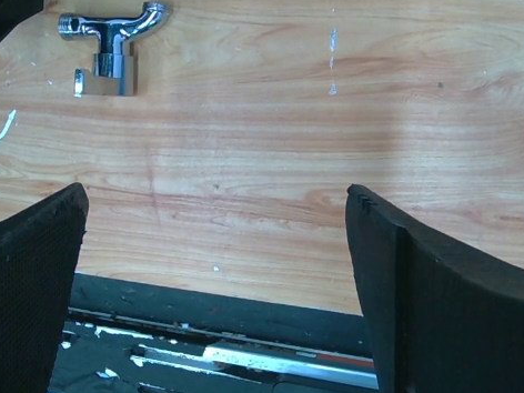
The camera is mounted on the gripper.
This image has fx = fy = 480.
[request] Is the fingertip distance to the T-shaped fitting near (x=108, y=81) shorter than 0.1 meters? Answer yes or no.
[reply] No.
